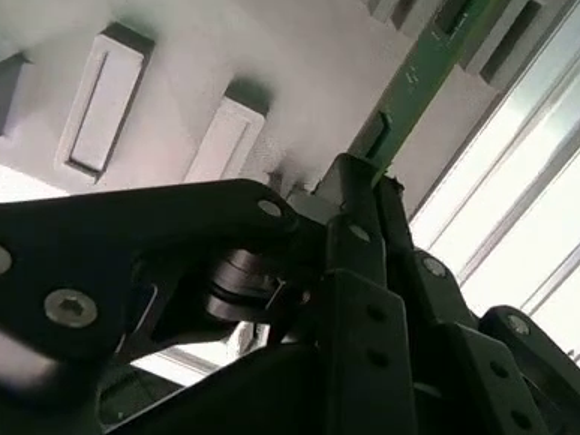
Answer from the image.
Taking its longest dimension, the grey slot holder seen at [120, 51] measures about 5.9 centimeters.
